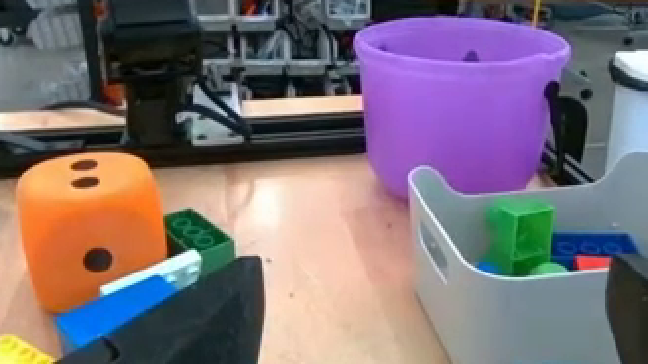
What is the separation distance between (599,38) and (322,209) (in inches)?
155.73

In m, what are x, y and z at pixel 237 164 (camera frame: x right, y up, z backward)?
(-0.082, 0.017, -0.623)

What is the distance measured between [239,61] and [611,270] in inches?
83.65

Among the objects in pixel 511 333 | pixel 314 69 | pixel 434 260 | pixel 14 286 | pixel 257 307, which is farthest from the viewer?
pixel 314 69

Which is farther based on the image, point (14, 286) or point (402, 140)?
point (402, 140)

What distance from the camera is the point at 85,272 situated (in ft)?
1.310

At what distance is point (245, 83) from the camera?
2197 mm

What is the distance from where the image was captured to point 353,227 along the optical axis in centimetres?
51.0

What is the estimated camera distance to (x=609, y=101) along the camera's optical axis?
3.043 meters

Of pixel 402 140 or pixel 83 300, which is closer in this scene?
pixel 83 300

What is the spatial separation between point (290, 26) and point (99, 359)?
2.198m

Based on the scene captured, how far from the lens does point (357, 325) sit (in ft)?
1.312

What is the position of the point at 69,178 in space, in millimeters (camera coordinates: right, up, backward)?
(-157, 3, -408)

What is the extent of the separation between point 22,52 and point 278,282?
3.615 m

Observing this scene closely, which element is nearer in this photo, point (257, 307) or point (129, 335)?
point (129, 335)

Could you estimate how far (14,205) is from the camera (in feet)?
1.790

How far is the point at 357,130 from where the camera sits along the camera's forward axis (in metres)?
0.650

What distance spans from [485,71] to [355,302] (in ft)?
0.614

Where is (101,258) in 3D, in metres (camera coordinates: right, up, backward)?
(-0.134, -0.047, -0.399)

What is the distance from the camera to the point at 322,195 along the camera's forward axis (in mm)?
561

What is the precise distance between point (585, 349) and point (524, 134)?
207 mm

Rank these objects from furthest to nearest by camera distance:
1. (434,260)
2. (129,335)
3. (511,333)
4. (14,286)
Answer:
1. (14,286)
2. (434,260)
3. (511,333)
4. (129,335)

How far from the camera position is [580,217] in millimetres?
452
